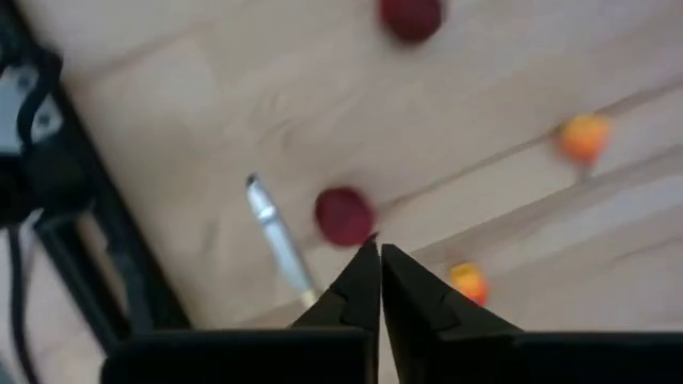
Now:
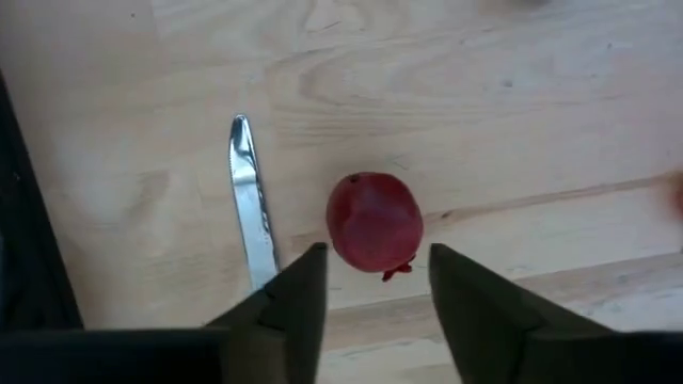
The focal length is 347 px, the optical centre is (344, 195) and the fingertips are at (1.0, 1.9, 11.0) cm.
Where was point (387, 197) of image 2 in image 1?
[343, 202]
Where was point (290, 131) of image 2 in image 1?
[284, 171]
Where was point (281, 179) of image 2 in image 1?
[287, 202]
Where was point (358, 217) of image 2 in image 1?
[328, 217]
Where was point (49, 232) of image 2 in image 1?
[161, 268]
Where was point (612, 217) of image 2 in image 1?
[517, 172]
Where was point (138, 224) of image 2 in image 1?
[209, 252]
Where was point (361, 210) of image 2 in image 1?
[329, 213]
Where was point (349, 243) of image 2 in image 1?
[329, 233]
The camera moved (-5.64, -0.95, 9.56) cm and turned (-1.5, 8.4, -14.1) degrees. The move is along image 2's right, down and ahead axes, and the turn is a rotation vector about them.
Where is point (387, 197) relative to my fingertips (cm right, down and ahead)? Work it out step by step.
Match in image 1: (343, 202)
Lens distortion: small
Corrected for the turn = (343, 202) rotated by (1.5, -8.4, 14.1) degrees = (292, 186)
Parallax in x = 292 − 387 = -95 px
Pixels from centre = 292 − 344 = -52 px
Depth = (focal length × move right − pixels from centre × move ahead) / parallax = (347 × (-5.64) − (-52) × 9.56) / (-95) = (-1957.08 − (-497.12)) / (-95) = -1459.96 / (-95) = 15.4 cm
Right of the camera = (x − centre x) × depth / focal length = (387 − 344) × 15.4 / 347 = 1.9 cm
Down from the camera = (y − centre y) × depth / focal length = (197 − 195) × 15.4 / 347 = 0.1 cm
From the fingertips = (right, down, depth) − fingertips = (1.9, 0.1, 15.4) − (1.0, 1.9, 11.0) = (0.9, -1.8, 4.4) cm
Between the fingers? no
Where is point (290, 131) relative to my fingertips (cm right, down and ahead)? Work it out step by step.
Match in image 1: (284, 171)
Lens distortion: small
Corrected for the turn = (284, 171) rotated by (1.5, -8.4, 14.1) degrees = (239, 140)
Parallax in x = 239 − 290 = -51 px
Pixels from centre = 239 − 344 = -105 px
Depth = (focal length × move right − pixels from centre × move ahead) / parallax = (347 × (-5.64) − (-105) × 9.56) / (-51) = (-1957.08 − (-1003.8)) / (-51) = -953.28 / (-51) = 18.7 cm
Right of the camera = (x − centre x) × depth / focal length = (290 − 344) × 18.7 / 347 = -2.9 cm
Down from the camera = (y − centre y) × depth / focal length = (131 − 195) × 18.7 / 347 = -3.4 cm
From the fingertips = (right, down, depth) − fingertips = (-2.9, -3.4, 18.7) − (1.0, 1.9, 11.0) = (-3.9, -5.3, 7.7) cm
Between the fingers? no
